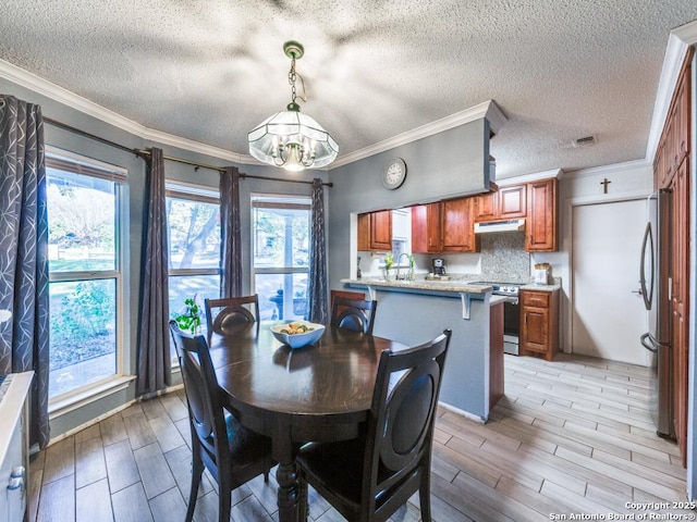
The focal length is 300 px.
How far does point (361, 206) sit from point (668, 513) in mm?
2990

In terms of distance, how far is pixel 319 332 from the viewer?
1.83 meters

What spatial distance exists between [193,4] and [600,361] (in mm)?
5116

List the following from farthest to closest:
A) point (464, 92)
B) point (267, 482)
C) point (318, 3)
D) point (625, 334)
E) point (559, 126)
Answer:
1. point (625, 334)
2. point (559, 126)
3. point (464, 92)
4. point (267, 482)
5. point (318, 3)

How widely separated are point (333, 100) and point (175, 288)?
7.64ft

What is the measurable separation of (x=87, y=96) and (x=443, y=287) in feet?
10.00

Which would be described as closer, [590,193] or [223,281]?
[223,281]

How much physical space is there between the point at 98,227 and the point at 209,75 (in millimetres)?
1579

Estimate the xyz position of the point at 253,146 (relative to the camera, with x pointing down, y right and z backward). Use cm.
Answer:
(-71, -59, -185)

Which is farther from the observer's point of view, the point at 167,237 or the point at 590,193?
the point at 590,193

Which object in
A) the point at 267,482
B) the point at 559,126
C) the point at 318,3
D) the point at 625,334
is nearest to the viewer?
the point at 318,3

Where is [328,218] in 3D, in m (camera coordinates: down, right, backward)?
(-0.54, -0.25, -3.73)

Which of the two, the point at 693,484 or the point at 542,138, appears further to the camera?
the point at 542,138

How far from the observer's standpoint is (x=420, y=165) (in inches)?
107

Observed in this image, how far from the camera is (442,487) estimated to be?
1680 millimetres

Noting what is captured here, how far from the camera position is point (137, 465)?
6.04 ft

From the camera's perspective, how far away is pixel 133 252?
8.63 feet

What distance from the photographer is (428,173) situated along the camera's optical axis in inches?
104

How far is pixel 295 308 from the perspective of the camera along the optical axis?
371 centimetres

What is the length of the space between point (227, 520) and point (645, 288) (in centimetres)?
303

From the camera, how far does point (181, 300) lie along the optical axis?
9.98ft

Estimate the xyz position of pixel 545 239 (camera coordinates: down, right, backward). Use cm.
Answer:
(-28, 256, -389)

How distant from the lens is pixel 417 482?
1.28 meters
